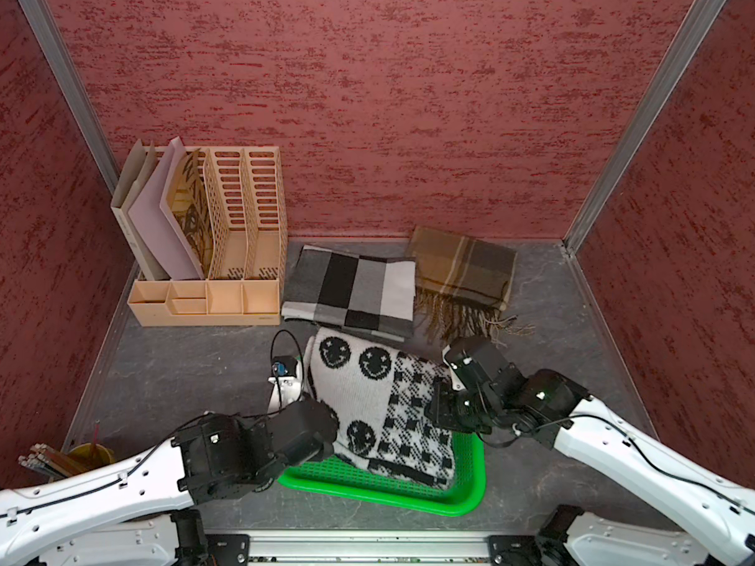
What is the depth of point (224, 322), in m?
1.070
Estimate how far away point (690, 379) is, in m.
0.861
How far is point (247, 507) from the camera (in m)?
0.809
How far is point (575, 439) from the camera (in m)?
0.496
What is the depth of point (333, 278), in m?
1.123
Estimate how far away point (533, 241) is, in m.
1.240
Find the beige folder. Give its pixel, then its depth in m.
(149, 269), 0.993 m
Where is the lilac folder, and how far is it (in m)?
(165, 243), 0.990 m
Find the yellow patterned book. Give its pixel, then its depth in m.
(187, 205), 1.009 m
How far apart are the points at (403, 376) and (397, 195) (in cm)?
52.7
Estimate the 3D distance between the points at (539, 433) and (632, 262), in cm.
70.3
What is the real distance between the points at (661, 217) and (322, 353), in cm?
76.2
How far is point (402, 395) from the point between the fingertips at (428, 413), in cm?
5.2
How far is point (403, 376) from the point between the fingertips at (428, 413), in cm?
7.6
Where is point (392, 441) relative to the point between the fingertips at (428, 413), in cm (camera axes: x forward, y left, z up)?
-1.8, 6.5, -4.2
